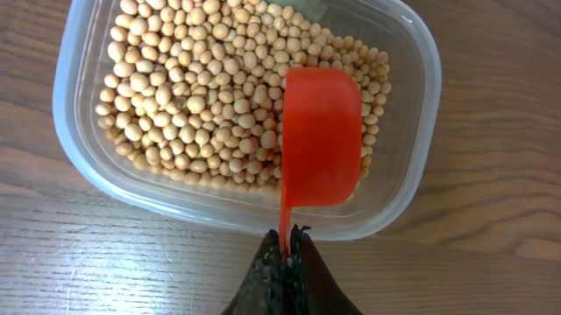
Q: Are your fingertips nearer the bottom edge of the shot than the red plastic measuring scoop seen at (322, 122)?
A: Yes.
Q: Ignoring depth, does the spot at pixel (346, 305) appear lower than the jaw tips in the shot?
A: Yes.
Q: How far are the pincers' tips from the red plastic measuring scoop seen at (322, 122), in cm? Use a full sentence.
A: The separation between the fingertips and the red plastic measuring scoop seen at (322, 122) measures 5.0cm.
